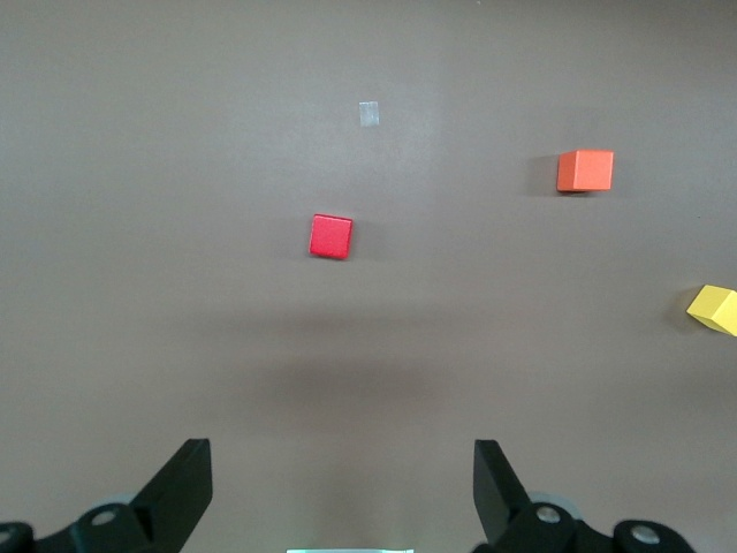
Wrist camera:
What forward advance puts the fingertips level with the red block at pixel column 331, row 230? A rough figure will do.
Moving straight along its axis, the tool tip reaches the level of the red block at pixel column 331, row 230 after 0.40 m.
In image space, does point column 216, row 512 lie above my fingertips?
No.
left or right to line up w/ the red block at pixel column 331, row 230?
To bring the tool in line with the red block at pixel column 331, row 230, nudge it left.
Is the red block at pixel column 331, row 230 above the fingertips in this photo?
Yes.
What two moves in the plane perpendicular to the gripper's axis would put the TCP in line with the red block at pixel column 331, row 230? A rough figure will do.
To line the gripper up with the red block at pixel column 331, row 230 in its own frame, it should move 0.04 m to the left and 0.09 m up.
